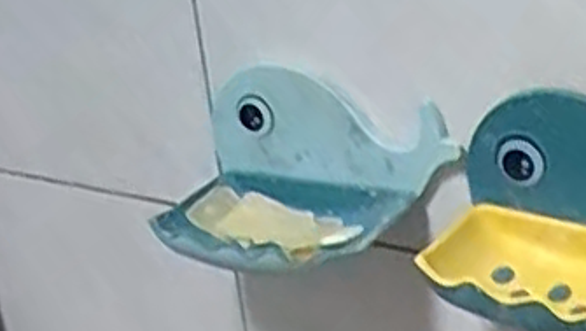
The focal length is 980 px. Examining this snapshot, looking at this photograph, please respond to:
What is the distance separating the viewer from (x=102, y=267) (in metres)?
0.742

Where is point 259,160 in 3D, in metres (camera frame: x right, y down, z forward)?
(-0.019, -0.003, 0.572)

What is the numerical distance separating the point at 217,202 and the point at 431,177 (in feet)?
0.439

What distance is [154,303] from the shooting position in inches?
29.82

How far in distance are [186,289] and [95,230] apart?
3.26 inches

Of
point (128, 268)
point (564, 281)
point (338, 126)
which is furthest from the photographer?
point (128, 268)

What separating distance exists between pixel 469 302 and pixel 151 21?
516 millimetres

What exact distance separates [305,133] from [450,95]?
0.280ft

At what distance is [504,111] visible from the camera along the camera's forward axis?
45.8cm

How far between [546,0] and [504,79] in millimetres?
44

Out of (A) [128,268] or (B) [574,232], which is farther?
(A) [128,268]

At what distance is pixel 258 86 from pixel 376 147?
0.274 feet

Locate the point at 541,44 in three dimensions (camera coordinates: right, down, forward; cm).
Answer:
(11.5, -5.6, 44.9)

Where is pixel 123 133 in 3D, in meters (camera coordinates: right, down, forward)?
(-0.171, -0.032, 1.006)

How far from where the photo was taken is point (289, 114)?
1.758 ft

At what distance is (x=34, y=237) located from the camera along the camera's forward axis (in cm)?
75.0

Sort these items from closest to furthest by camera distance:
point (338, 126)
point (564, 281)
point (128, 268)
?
1. point (564, 281)
2. point (338, 126)
3. point (128, 268)

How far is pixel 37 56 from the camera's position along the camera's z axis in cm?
77.2

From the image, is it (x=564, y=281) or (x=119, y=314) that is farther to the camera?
(x=119, y=314)

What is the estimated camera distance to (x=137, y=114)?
0.949 m

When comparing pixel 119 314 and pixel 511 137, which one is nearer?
pixel 511 137

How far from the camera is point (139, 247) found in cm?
72.2

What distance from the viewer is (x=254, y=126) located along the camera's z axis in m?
0.558
